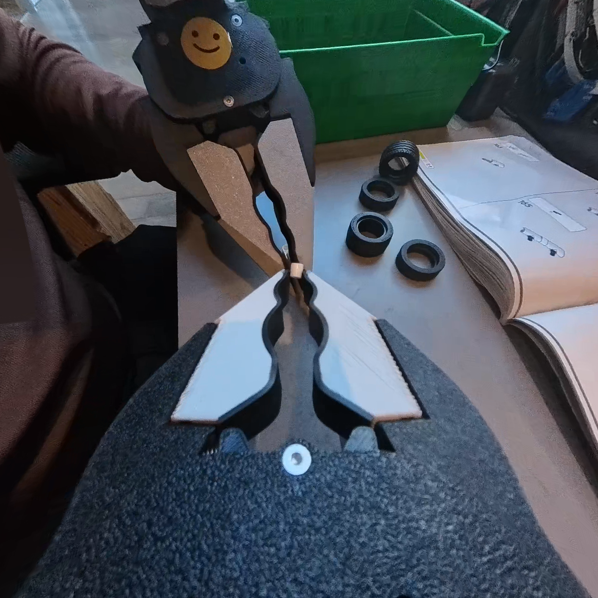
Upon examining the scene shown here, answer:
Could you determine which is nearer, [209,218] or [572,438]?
[572,438]

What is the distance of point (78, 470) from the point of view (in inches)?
9.09

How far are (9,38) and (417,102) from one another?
0.431m

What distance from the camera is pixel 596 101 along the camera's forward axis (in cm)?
29.6

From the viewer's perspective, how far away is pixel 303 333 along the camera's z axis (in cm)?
21.5

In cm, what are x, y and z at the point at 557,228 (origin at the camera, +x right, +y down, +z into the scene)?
(23.8, -6.5, 23.1)

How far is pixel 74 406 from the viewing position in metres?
0.217

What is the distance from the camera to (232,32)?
136 millimetres

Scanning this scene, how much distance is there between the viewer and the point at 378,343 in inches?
3.41

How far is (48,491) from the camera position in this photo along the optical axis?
0.211 metres

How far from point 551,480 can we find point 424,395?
0.625 ft

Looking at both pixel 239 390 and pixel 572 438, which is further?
pixel 572 438

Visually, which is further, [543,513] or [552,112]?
[552,112]

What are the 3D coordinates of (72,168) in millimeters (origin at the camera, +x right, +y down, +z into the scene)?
(-291, -167, 322)

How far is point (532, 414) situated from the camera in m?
0.187

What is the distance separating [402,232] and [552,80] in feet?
1.041

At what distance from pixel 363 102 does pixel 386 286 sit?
0.793 feet
